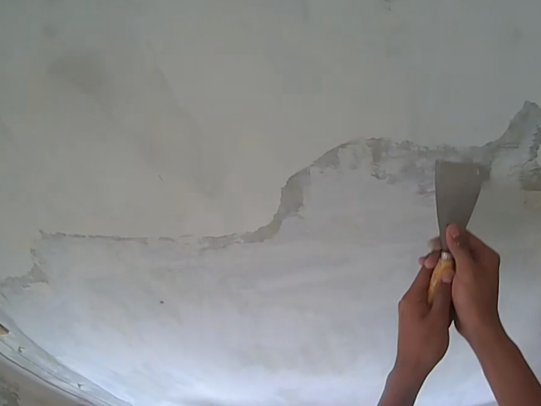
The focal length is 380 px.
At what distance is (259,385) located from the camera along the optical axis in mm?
956

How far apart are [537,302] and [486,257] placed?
0.428 m

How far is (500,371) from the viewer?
306 mm

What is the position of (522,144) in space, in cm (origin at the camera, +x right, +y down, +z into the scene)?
(26.9, -7.5, 34.6)

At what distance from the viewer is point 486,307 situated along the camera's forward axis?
0.330m

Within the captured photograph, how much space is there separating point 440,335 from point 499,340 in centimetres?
6.4

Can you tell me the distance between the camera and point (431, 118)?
13.57 inches

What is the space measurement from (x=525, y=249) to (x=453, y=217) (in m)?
0.232

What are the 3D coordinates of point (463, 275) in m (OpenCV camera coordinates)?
(0.198, 0.073, 0.348)

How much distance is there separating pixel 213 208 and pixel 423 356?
0.294m

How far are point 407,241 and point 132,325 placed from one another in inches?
22.22

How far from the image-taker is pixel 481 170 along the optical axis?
0.380 meters

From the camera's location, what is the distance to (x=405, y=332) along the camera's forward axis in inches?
14.58

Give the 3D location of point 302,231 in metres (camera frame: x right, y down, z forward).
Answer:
(0.042, 0.037, 0.482)

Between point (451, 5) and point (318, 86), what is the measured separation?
0.137 metres

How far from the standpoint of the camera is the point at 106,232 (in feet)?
1.649

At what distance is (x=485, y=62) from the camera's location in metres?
0.289

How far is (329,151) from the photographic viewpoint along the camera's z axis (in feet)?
1.267
